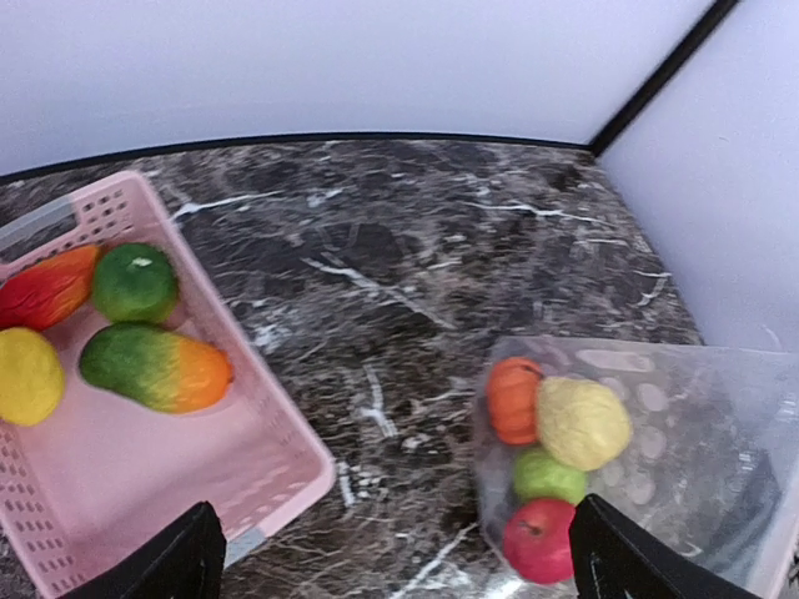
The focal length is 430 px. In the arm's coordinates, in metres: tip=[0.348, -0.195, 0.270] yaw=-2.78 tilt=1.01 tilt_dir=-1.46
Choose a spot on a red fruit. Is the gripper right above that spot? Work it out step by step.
Red fruit: pixel (537, 548)
Where the gripper would land: (277, 529)
Gap right in the image ≈ 0.185 m
Gap up in the image ≈ -0.020 m
Image right, in the arm's axes = (cos(yaw), sin(yaw)) = (cos(-2.78), sin(-2.78)) = (-0.935, -0.354)
Image up, in the arm's axes = (-sin(yaw), cos(yaw)) = (0.354, -0.935)
Move = gap right * image right + gap up * image up = 0.185 * (-0.935, -0.354) + (-0.020) * (0.354, -0.935) = (-0.180, -0.047) m
New position = tip + move = (0.348, -0.195) + (-0.180, -0.047) = (0.168, -0.242) m
Distance to move = sqrt((-0.180)^2 + (-0.047)^2) = 0.186 m
Lined up (within 0.02 m)? 0.186 >= 0.02, so no
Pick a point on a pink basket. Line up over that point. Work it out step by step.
Pink basket: pixel (98, 477)
Where the gripper would land: (277, 529)
Gap right in the image ≈ -0.148 m
Gap up in the image ≈ 0.019 m
Image right, in the arm's axes = (cos(yaw), sin(yaw)) = (cos(-2.78), sin(-2.78)) = (-0.935, -0.354)
Image up, in the arm's axes = (-sin(yaw), cos(yaw)) = (0.354, -0.935)
Move = gap right * image right + gap up * image up = -0.148 * (-0.935, -0.354) + 0.019 * (0.354, -0.935) = (0.145, 0.035) m
New position = tip + move = (0.348, -0.195) + (0.145, 0.035) = (0.493, -0.160) m
Distance to move = sqrt(0.145^2 + 0.035^2) = 0.149 m
Lined up already (within 0.02 m)? 0.149 >= 0.02, so no
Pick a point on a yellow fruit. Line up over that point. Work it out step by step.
Yellow fruit: pixel (31, 373)
Where the gripper would land: (277, 529)
Gap right in the image ≈ -0.201 m
Gap up in the image ≈ 0.075 m
Image right, in the arm's axes = (cos(yaw), sin(yaw)) = (cos(-2.78), sin(-2.78)) = (-0.935, -0.354)
Image up, in the arm's axes = (-sin(yaw), cos(yaw)) = (0.354, -0.935)
Move = gap right * image right + gap up * image up = -0.201 * (-0.935, -0.354) + 0.075 * (0.354, -0.935) = (0.214, 0.001) m
New position = tip + move = (0.348, -0.195) + (0.214, 0.001) = (0.562, -0.194) m
Distance to move = sqrt(0.214^2 + 0.001^2) = 0.214 m
Lined up already (within 0.02 m)? 0.214 >= 0.02, so no
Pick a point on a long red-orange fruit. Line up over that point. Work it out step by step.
Long red-orange fruit: pixel (40, 296)
Where the gripper would land: (277, 529)
Gap right in the image ≈ -0.220 m
Gap up in the image ≈ 0.139 m
Image right, in the arm's axes = (cos(yaw), sin(yaw)) = (cos(-2.78), sin(-2.78)) = (-0.935, -0.354)
Image up, in the arm's axes = (-sin(yaw), cos(yaw)) = (0.354, -0.935)
Move = gap right * image right + gap up * image up = -0.220 * (-0.935, -0.354) + 0.139 * (0.354, -0.935) = (0.255, -0.052) m
New position = tip + move = (0.348, -0.195) + (0.255, -0.052) = (0.603, -0.247) m
Distance to move = sqrt(0.255^2 + (-0.052)^2) = 0.260 m
Lined up already (within 0.02 m)? 0.260 >= 0.02, so no
